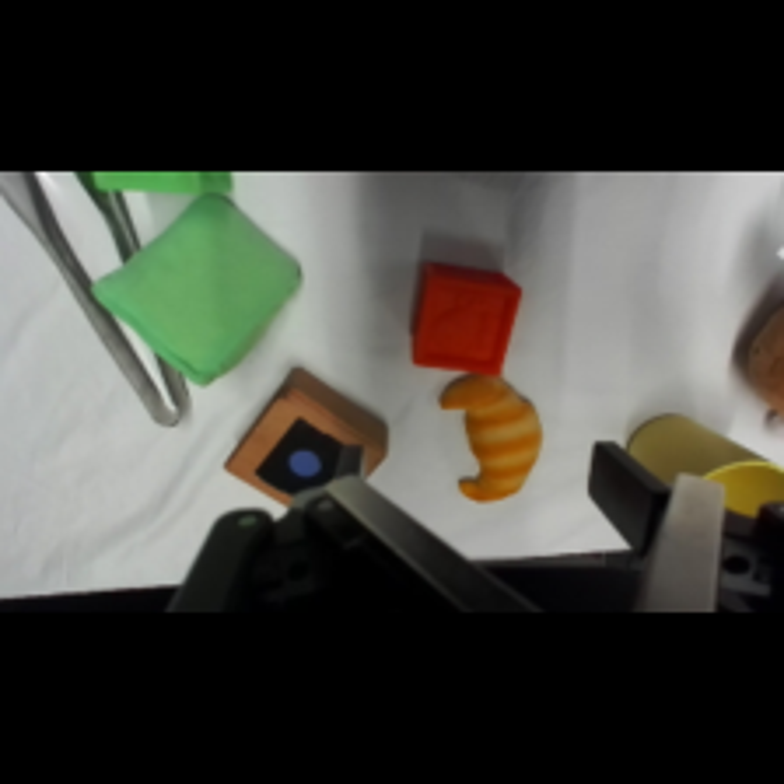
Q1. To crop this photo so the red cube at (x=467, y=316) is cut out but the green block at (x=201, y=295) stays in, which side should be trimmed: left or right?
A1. right

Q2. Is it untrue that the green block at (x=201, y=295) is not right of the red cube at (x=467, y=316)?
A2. no

